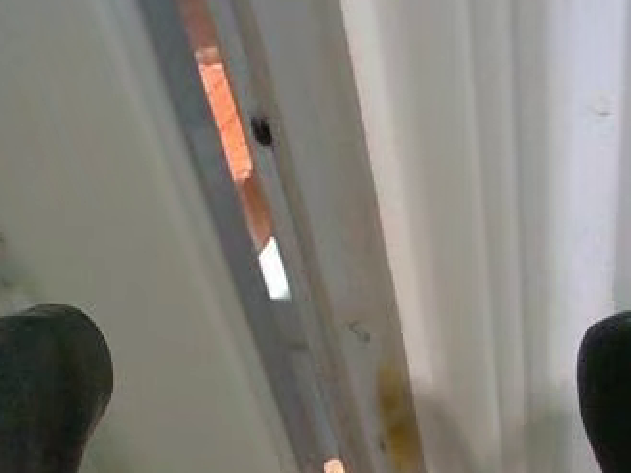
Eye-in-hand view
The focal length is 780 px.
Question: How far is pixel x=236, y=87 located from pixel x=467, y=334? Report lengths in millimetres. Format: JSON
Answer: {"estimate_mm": 94}

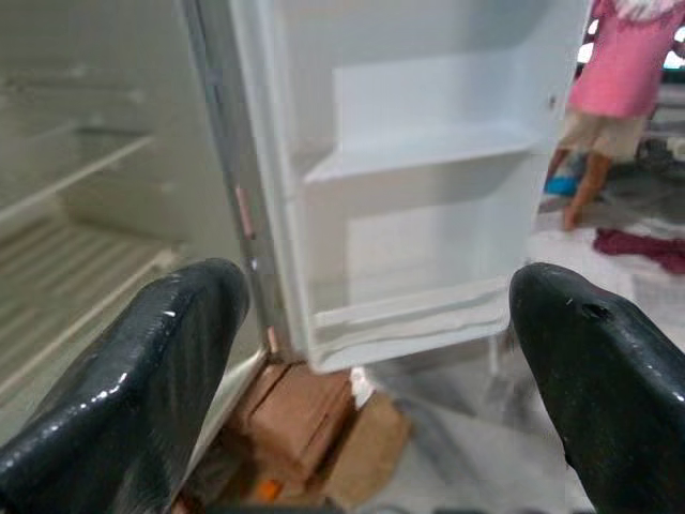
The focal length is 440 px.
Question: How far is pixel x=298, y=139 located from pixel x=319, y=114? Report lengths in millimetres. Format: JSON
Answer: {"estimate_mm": 42}

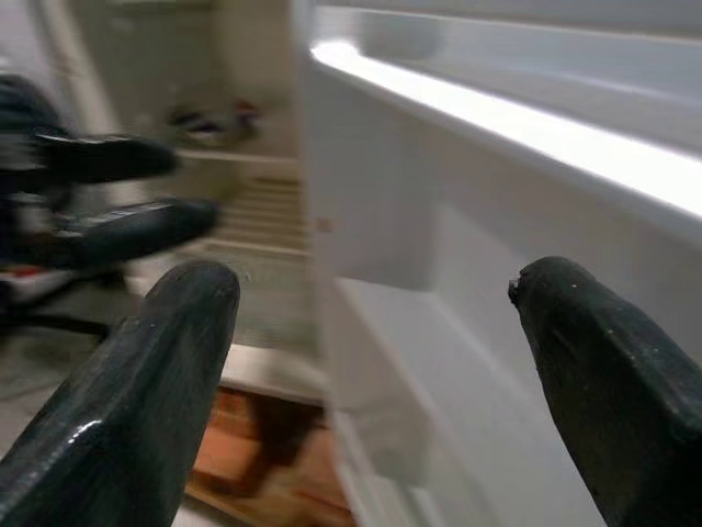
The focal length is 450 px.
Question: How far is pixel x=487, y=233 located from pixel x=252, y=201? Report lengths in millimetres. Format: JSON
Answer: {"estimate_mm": 664}

